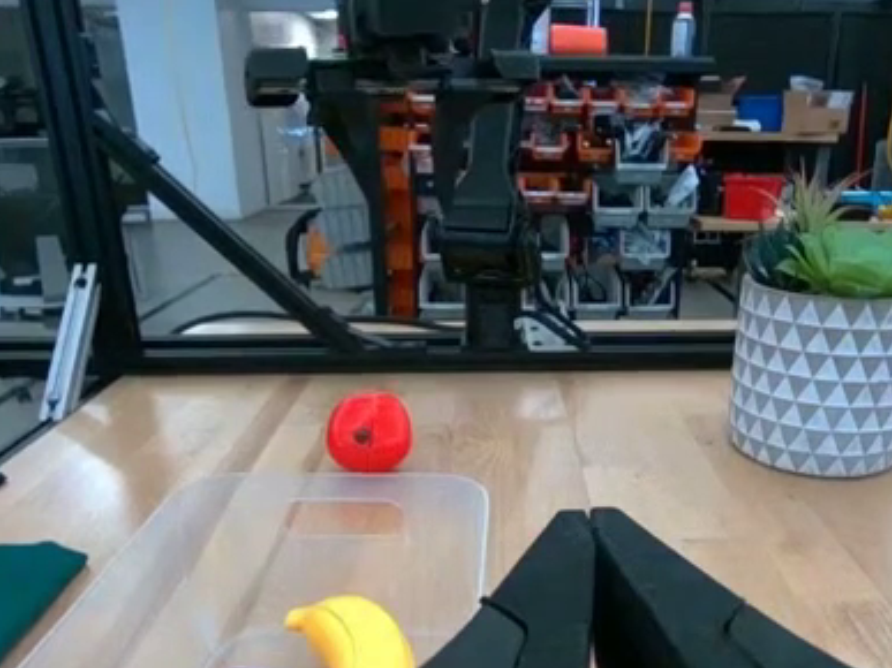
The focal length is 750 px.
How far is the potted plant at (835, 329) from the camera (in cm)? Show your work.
Physical size ≈ 16.8 cm
Edge pixels: (818, 475), (849, 224)
Size in the image = √((849 - 818)² + (475 - 224)²) = 253 px
Depth = focal length · physical size / size in the image = 750 · 16.8 / 253 = 49.8 cm
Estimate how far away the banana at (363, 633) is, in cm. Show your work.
Physical size ≈ 3.1 cm
Edge pixels: (325, 661), (389, 616)
Size in the image = √((389 - 325)² + (661 - 616)²) = 78 px
Depth = focal length · physical size / size in the image = 750 · 3.1 / 78 = 29.8 cm
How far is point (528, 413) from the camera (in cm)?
62.1
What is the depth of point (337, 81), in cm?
44.6
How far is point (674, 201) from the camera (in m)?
2.112
